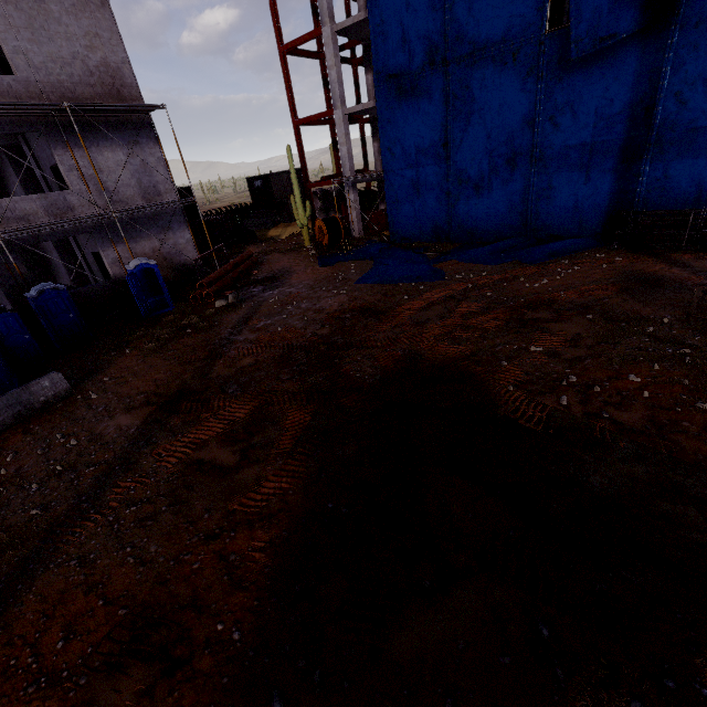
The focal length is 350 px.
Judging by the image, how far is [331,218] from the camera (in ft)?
70.8

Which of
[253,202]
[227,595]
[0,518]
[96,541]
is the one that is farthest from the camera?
[253,202]

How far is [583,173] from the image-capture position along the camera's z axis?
49.7 feet

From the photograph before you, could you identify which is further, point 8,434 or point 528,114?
point 528,114

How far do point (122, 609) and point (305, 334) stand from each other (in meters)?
8.44

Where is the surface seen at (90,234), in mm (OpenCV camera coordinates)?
(-11948, -5385, 16031)

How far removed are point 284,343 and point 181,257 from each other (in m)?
11.9

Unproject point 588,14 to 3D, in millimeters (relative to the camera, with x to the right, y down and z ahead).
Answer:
(8436, -12167, 12703)

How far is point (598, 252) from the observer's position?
14.6 metres

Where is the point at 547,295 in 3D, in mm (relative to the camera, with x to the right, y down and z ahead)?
(6273, -1876, 11438)

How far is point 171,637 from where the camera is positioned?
4246 mm

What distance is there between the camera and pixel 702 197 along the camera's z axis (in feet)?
44.1

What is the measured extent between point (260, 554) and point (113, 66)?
2122cm

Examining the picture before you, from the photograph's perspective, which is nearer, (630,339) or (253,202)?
(630,339)

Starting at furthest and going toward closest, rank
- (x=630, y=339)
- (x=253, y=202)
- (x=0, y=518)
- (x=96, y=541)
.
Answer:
(x=253, y=202), (x=630, y=339), (x=0, y=518), (x=96, y=541)

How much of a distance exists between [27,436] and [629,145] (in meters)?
22.1

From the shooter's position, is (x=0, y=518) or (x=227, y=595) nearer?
(x=227, y=595)

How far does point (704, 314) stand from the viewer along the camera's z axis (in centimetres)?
898

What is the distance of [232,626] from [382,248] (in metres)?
19.2

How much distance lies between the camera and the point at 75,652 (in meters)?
4.27

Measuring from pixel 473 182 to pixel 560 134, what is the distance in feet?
13.1

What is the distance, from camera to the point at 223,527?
18.1 ft

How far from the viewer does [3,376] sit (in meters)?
11.1
